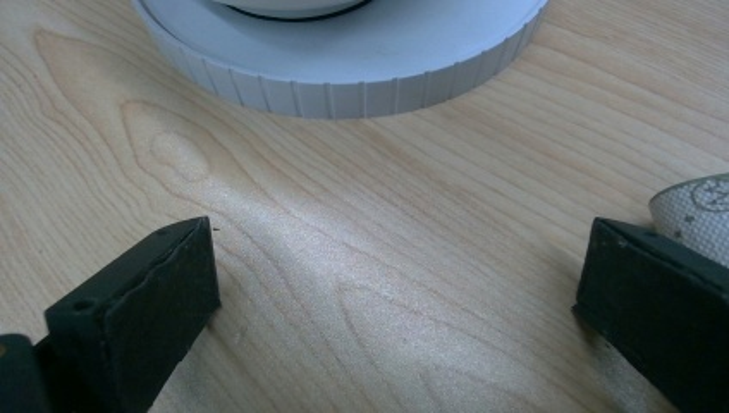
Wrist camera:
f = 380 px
Less than 7.9 in from the camera: is that where pixel (284, 269) is?
yes

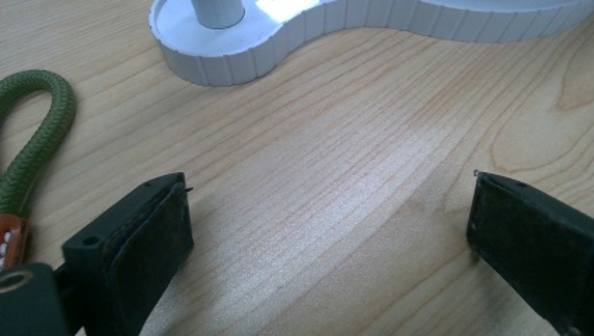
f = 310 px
Less than 8 in from the camera: is that where pixel (56, 95) is?
yes

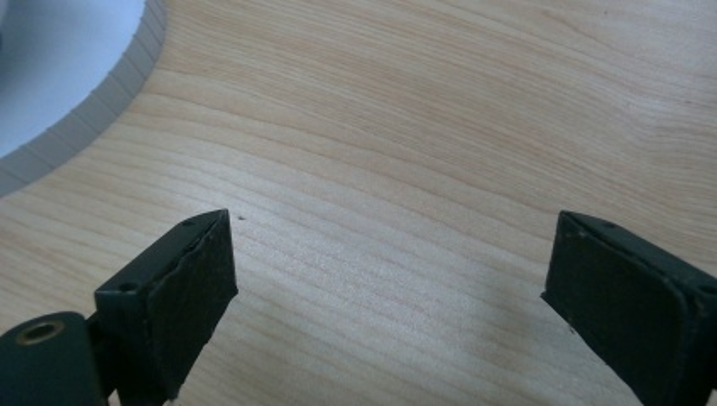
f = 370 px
Less than 2 in from the camera: is that where pixel (448, 259) is?
no

